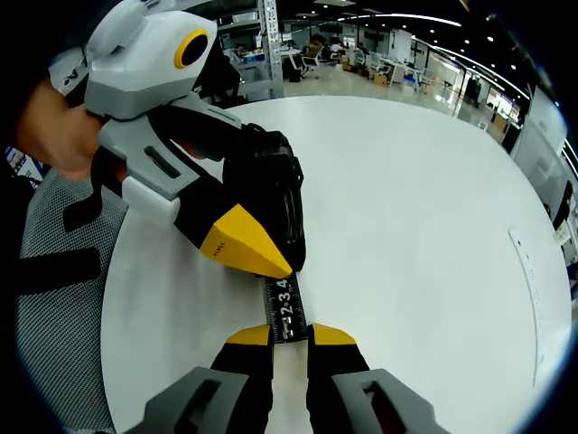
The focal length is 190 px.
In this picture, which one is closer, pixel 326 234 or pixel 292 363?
pixel 292 363

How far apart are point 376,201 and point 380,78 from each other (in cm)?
439.9

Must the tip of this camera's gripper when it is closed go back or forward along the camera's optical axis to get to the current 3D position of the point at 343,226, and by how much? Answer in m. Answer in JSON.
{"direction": "forward", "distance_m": 0.045}

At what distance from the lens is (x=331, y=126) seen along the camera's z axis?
0.281 m

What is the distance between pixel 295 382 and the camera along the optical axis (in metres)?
0.105

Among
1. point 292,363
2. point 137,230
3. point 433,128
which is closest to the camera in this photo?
point 292,363

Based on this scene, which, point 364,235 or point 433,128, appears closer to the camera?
point 364,235

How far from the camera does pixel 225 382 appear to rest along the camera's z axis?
0.047 meters

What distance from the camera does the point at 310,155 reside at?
23.2cm

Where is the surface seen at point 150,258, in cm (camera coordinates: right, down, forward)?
(-15.7, 3.1, 16.8)

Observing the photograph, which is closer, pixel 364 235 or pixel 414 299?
pixel 414 299

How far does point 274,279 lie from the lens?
0.432 ft

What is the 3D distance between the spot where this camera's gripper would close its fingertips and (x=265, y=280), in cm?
3.5

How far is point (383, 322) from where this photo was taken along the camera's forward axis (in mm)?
123

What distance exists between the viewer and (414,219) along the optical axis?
0.551 feet

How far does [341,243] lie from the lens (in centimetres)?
16.2

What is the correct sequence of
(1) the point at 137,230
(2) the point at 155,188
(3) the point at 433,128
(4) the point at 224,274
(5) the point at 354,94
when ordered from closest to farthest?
(2) the point at 155,188
(4) the point at 224,274
(1) the point at 137,230
(3) the point at 433,128
(5) the point at 354,94

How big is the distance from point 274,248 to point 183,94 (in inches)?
6.35

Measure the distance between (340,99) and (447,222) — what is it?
37.8 cm

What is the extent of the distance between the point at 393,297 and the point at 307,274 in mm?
74

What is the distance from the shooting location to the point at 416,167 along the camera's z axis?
0.211 meters

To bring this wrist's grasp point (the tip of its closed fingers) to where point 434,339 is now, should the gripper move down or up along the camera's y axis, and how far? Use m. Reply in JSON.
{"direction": "down", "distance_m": 0.029}

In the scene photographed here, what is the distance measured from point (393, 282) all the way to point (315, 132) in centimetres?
24.0

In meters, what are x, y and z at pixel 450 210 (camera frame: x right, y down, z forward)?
(0.190, -0.024, 0.171)

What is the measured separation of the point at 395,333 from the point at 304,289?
0.082 metres

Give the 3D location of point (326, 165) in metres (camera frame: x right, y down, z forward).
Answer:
(0.041, -0.077, 0.217)

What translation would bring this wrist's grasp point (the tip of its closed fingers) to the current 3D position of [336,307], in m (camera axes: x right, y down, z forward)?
(0.030, -0.003, 0.008)
